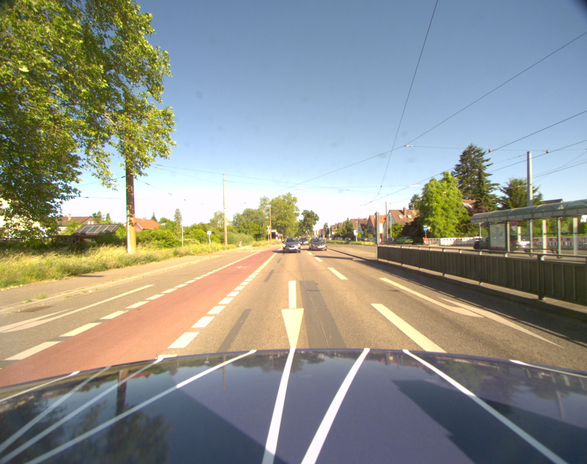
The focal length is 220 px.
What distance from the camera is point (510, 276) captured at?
508cm

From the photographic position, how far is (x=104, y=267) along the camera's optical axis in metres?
10.1

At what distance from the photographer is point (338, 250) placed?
24.5 m

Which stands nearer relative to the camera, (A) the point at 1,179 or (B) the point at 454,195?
(A) the point at 1,179

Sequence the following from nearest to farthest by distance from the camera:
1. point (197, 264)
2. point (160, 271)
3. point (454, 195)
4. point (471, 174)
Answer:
point (160, 271), point (197, 264), point (454, 195), point (471, 174)

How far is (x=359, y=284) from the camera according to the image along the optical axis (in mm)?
7516

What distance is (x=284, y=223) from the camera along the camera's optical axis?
7532cm

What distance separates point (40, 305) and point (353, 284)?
29.3 ft

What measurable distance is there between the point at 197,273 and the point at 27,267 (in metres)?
6.00

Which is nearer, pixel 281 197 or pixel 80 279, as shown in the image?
pixel 80 279

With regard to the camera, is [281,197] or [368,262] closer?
[368,262]

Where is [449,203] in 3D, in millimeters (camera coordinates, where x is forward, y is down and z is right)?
(37706, -4707, 26589)

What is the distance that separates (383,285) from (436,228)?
37.5 m

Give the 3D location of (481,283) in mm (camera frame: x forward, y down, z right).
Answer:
(5812, 1361, 4998)

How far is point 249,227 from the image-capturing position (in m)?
58.6

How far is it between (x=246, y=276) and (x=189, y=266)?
6.03 metres

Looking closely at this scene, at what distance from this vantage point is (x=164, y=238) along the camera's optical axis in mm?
24275

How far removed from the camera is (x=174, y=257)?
16.5 metres

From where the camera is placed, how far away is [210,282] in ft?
28.3

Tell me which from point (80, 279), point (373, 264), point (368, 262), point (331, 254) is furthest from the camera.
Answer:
point (331, 254)

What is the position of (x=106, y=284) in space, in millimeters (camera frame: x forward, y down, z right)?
(8128, 1981, -6986)

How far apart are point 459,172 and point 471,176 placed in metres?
3.67

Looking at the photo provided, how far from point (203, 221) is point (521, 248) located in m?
40.8
